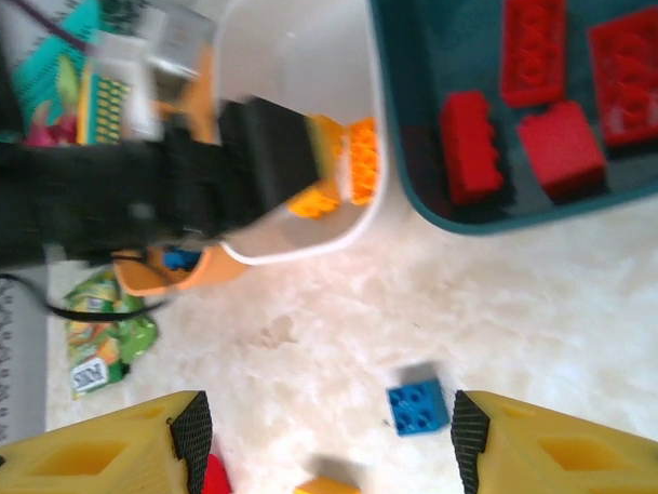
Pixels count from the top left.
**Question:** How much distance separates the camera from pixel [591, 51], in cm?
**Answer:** approx. 23.3 cm

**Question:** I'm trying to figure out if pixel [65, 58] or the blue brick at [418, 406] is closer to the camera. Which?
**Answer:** the blue brick at [418, 406]

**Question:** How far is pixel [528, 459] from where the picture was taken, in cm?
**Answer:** approx. 6.1 cm

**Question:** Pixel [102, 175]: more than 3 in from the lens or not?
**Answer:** yes

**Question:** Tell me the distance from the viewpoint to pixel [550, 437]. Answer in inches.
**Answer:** approx. 2.7 in

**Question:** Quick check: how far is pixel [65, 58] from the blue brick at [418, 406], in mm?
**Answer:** approx. 596 mm

